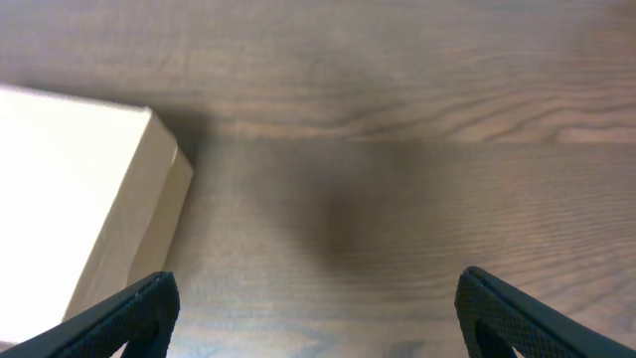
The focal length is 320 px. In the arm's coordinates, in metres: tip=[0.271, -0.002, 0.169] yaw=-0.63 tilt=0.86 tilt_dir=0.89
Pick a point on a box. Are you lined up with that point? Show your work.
Box: pixel (95, 177)
Spot straight below the gripper: (302, 314)
Offset right in the picture ~ -0.122 m
Offset up in the picture ~ 0.068 m
Picture right, in the arm's axes = (cos(yaw), sin(yaw)) = (cos(-0.63), sin(-0.63)) = (0.808, -0.589)
Picture up, in the arm's axes = (-sin(yaw), cos(yaw)) = (0.589, 0.808)
Move = offset right * picture right + offset up * picture up = -0.122 * (0.808, -0.589) + 0.068 * (0.589, 0.808) = (-0.059, 0.127) m
Target = tip + move = (0.271, -0.002) + (-0.059, 0.127) = (0.212, 0.125) m
Length of the move = sqrt((-0.059)**2 + 0.127**2) = 0.140 m
Lined up (within 0.02 m)? 0.140 >= 0.02, so no
